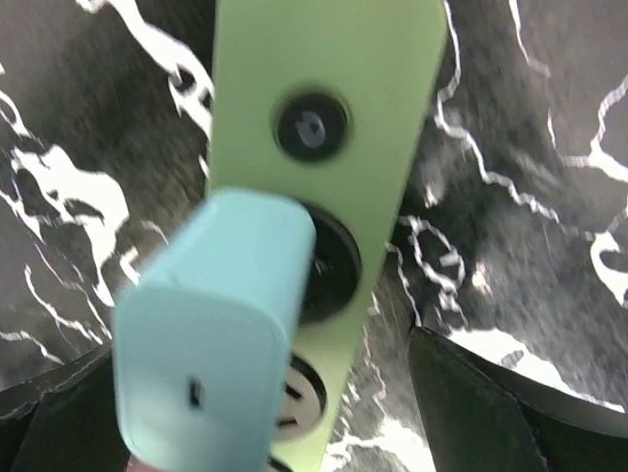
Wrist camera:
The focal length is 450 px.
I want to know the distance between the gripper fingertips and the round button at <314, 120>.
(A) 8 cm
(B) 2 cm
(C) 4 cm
(A)
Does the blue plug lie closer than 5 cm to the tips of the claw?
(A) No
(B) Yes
(A)
